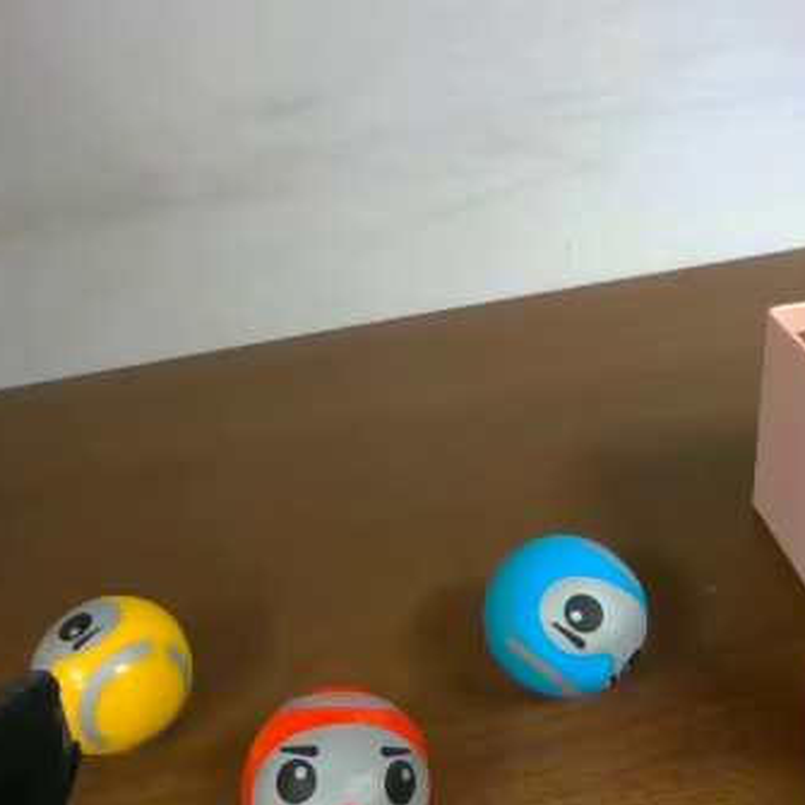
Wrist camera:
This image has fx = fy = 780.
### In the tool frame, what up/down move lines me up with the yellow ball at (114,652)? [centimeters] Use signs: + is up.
-11.9

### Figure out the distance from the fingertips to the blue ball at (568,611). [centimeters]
17.5

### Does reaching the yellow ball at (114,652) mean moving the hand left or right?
left

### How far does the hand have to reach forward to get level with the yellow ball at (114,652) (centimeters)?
14.3

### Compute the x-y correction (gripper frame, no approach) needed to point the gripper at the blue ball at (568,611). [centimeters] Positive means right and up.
[4.0, -9.7]

